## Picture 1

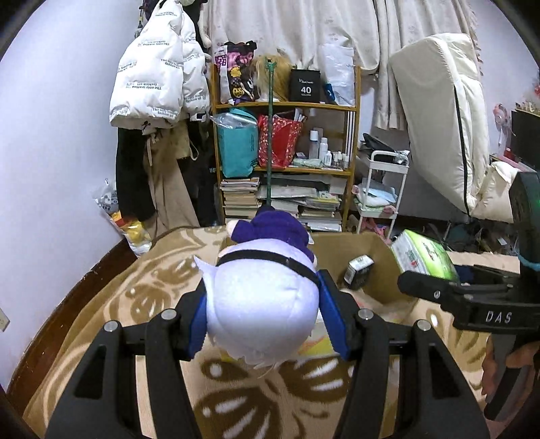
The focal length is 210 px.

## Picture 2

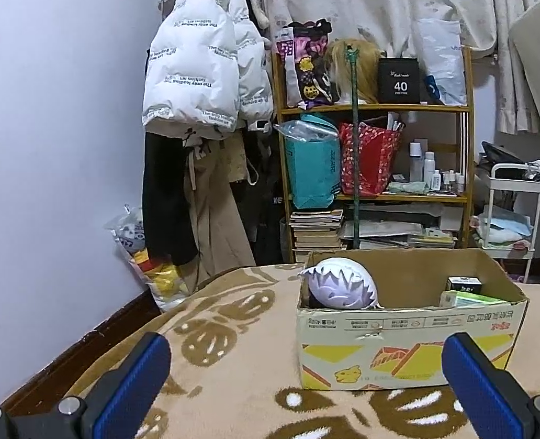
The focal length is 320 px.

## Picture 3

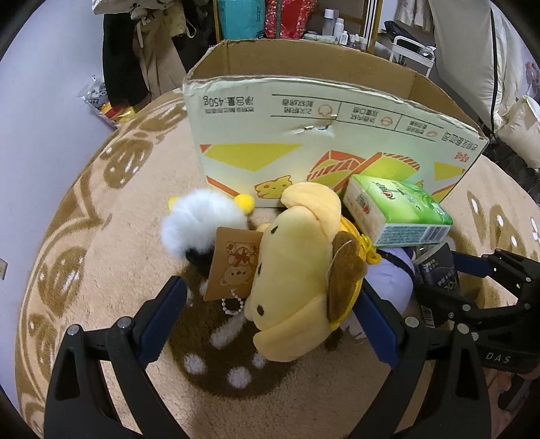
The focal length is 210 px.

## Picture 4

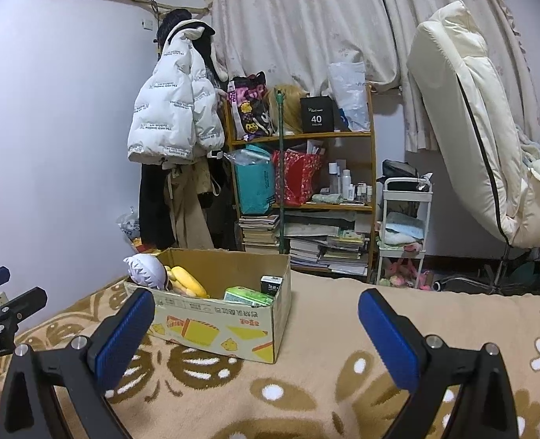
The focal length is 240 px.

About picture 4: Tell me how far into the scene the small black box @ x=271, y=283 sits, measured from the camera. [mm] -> Around 390 millimeters.
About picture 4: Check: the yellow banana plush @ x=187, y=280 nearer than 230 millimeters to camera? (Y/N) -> N.
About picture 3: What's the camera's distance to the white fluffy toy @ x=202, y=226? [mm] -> I'd estimate 120 millimeters.
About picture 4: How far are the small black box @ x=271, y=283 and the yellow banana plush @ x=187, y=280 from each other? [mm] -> Close to 148 millimeters.
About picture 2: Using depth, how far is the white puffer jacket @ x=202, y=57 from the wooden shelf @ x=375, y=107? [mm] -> ~581 millimeters
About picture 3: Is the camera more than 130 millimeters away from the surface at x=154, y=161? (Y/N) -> Y.
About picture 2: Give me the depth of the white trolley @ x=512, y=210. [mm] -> Somewhere near 988 millimeters.
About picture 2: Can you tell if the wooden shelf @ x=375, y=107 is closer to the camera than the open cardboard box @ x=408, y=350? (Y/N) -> N.
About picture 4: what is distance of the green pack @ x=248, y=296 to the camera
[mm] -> It's roughly 317 millimeters from the lens.
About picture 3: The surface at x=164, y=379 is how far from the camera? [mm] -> 107 millimeters or so.
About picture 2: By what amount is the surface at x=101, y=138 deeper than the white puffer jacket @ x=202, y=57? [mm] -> 259 millimeters, approximately.
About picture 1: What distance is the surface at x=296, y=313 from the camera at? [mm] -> Looks like 91 millimeters.
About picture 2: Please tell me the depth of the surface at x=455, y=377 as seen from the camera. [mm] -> Approximately 84 millimeters.
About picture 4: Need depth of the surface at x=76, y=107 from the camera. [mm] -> Maybe 877 millimeters.
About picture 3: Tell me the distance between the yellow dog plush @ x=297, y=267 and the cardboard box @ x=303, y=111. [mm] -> About 79 millimeters.
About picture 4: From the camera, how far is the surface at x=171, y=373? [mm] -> I'd estimate 283 millimeters.
